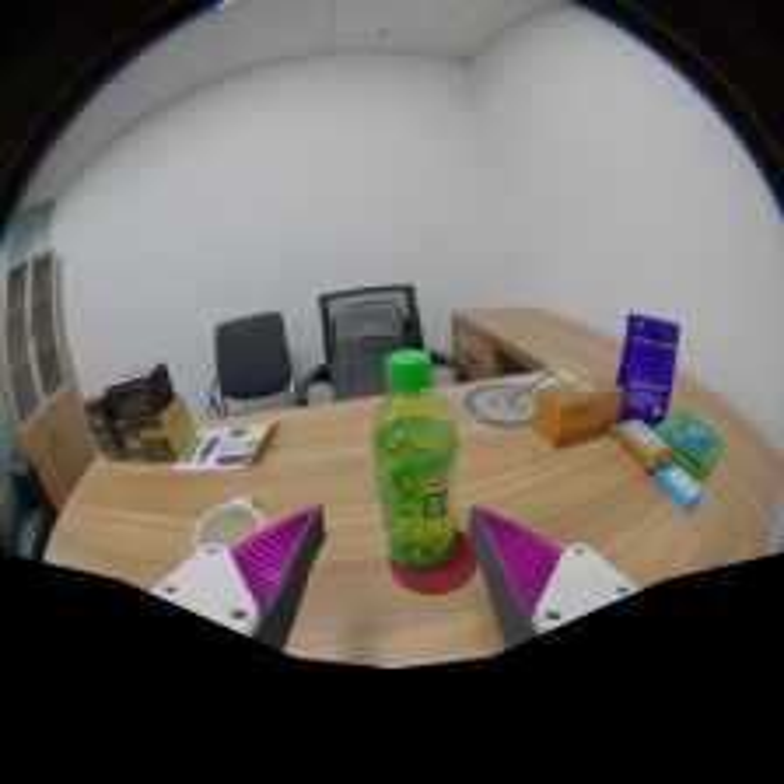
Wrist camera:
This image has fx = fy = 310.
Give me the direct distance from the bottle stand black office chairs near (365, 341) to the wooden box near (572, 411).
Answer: 34.9 inches
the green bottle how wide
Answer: 2.0 inches
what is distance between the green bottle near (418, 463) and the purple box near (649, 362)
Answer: 18.7 inches
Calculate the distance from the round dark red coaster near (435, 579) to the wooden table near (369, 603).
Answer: 2.6 inches
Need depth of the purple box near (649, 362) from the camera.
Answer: 15.1 inches
